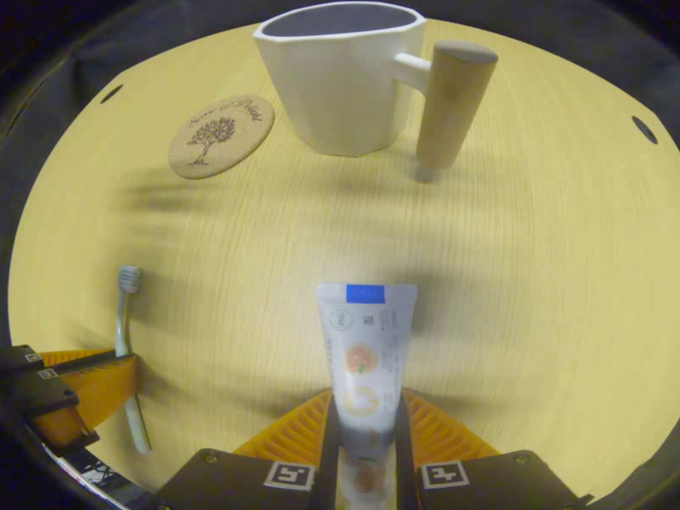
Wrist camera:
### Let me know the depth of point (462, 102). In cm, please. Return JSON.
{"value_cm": 6.8}

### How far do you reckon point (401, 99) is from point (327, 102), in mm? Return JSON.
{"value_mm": 39}

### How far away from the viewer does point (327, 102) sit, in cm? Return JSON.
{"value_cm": 10.2}

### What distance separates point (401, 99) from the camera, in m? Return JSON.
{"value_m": 0.113}

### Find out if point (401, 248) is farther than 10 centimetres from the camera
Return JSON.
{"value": true}

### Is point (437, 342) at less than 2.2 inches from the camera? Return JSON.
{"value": false}

